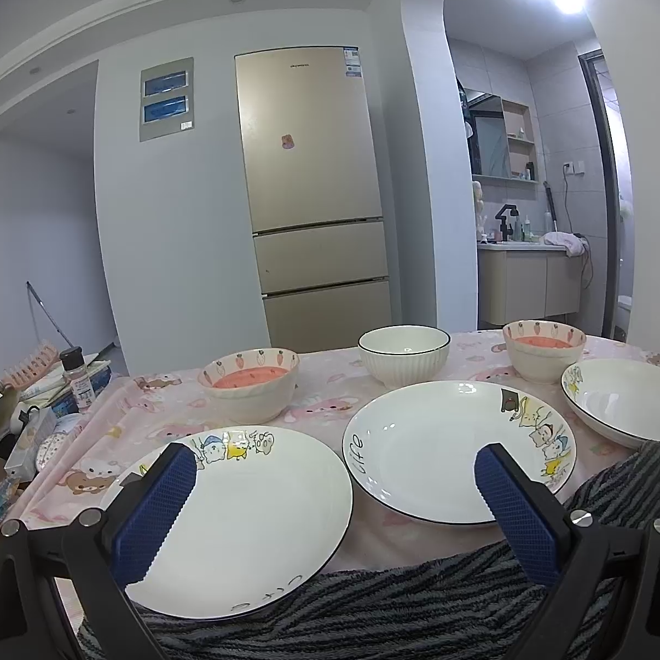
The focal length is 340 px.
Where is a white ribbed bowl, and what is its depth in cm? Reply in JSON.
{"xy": [401, 355], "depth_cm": 36.0}
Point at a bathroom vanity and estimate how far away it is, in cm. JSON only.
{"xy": [526, 281], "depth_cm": 155.3}
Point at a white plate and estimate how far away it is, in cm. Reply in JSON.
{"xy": [410, 447], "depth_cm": 29.2}
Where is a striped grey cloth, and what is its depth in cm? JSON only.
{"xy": [432, 625], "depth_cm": 11.0}
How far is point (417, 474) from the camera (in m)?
0.26
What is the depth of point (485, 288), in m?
1.62
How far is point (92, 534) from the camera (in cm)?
5.4
